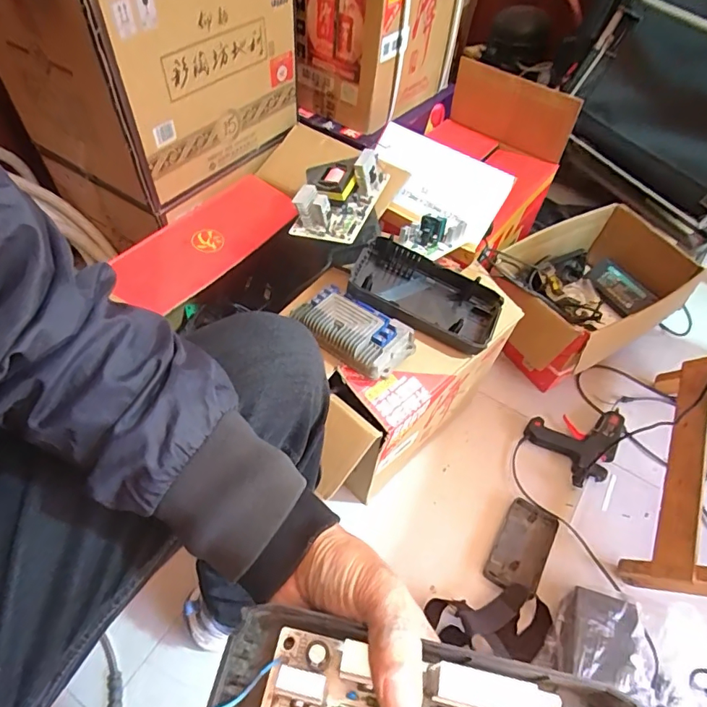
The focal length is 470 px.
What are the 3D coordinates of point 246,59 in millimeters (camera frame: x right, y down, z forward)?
(-184, -504, 814)

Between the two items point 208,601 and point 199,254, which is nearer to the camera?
point 208,601

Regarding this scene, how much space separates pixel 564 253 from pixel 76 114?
1020mm

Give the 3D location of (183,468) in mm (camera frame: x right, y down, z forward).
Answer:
(-106, 72, 298)

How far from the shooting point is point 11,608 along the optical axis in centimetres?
30.2

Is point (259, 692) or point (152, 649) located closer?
point (259, 692)

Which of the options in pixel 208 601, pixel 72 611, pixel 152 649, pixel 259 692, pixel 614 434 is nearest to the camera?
pixel 259 692

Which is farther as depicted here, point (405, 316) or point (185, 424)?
point (405, 316)

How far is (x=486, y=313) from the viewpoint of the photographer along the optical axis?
0.718 metres

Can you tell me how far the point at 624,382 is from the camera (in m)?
1.017

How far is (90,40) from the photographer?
0.603 meters

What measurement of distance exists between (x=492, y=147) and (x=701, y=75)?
15.13 inches

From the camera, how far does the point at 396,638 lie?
0.743 ft

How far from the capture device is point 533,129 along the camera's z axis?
102.2cm

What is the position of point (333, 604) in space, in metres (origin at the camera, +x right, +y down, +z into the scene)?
(-0.011, 0.141, 0.266)

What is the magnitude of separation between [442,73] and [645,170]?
483mm

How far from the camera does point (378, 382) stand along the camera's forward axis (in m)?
0.642

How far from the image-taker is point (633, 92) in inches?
39.84

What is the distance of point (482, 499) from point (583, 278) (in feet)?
2.033

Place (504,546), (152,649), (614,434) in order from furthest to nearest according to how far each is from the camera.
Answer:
(614,434), (504,546), (152,649)

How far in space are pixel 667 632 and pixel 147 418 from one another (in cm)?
76.7

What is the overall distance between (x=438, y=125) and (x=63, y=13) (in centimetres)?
79.1

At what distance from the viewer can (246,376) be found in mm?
373
